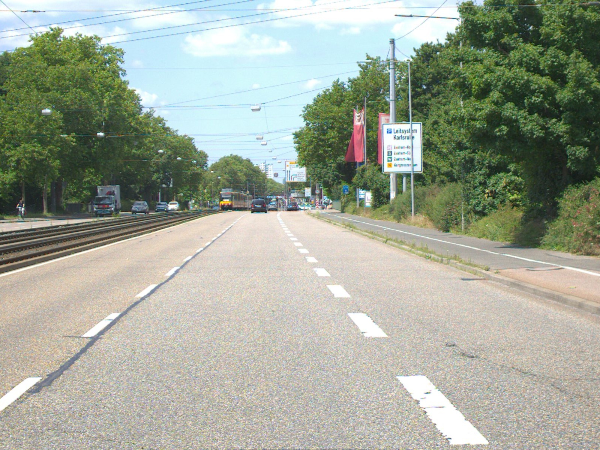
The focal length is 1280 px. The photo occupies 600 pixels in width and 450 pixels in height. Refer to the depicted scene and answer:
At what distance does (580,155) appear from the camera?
36231 mm

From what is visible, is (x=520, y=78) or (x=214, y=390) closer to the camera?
(x=214, y=390)

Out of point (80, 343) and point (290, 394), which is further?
point (80, 343)

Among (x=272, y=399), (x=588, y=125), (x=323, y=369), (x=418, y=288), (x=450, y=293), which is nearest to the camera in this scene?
(x=272, y=399)

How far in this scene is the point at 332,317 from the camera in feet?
53.4

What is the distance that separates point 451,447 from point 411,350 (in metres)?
4.78

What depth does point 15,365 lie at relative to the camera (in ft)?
38.2

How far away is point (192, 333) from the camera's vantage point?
14.4m

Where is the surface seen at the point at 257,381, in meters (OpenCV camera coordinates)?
(-0.35, 1.31, 10.80)

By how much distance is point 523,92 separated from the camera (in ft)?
116

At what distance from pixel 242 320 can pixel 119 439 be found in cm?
771

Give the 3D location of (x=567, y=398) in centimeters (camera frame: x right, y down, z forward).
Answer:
(203, 131, 977)

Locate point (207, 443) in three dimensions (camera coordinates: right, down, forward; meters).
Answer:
(-0.58, 1.36, 8.06)

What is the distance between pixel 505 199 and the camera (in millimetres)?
47249

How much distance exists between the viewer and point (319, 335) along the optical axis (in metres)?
14.2

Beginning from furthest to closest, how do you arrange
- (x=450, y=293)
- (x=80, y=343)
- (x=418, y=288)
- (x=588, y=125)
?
(x=588, y=125)
(x=418, y=288)
(x=450, y=293)
(x=80, y=343)

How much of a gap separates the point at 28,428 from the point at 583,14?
1112 inches

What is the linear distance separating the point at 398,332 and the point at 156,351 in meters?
3.10

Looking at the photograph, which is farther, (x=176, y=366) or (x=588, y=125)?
(x=588, y=125)

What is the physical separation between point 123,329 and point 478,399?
5923 mm

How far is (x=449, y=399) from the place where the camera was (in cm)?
974

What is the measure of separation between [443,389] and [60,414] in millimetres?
3071

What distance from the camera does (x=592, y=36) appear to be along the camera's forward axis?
34465 millimetres
